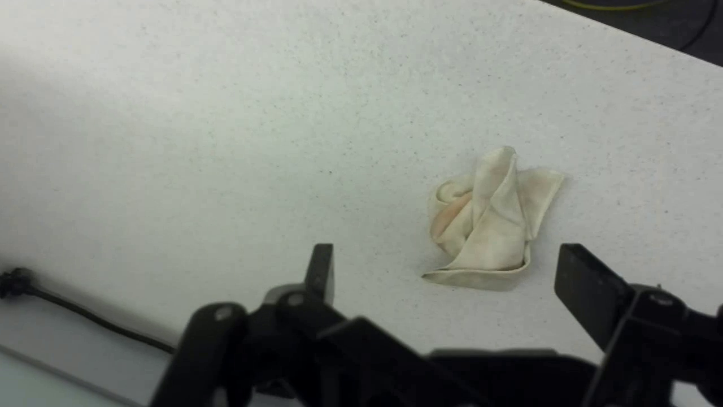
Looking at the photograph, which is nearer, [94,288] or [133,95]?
[133,95]

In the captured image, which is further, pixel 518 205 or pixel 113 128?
pixel 113 128

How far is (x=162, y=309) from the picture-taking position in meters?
0.648

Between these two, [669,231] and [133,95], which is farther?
[133,95]

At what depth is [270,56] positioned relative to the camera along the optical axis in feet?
1.550

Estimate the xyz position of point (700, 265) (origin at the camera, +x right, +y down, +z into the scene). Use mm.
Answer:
(382, 69, 469)

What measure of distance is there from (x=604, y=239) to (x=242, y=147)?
0.445 metres

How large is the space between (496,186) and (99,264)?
593 mm

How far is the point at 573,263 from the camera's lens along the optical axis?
146 mm

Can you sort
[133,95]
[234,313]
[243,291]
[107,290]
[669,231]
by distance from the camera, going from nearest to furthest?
[234,313]
[669,231]
[133,95]
[243,291]
[107,290]

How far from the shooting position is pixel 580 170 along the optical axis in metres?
0.454

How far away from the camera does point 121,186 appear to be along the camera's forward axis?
1.893ft

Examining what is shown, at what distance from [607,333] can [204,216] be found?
53.0 centimetres

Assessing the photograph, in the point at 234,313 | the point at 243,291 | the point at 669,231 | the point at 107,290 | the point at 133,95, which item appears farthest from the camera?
the point at 107,290

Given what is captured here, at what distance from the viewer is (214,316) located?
105mm

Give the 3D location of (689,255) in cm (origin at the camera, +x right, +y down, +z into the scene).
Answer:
(36.8, 5.7, 46.7)

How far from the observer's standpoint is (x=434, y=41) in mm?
433

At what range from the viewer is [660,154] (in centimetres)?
43.3

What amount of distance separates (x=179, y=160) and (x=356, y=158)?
0.239 meters

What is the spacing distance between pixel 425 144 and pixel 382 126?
2.11 inches

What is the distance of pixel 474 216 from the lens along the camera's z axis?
49.1 centimetres

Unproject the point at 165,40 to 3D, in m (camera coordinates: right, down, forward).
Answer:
(-0.232, -0.193, 0.489)

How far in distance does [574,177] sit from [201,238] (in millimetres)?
485
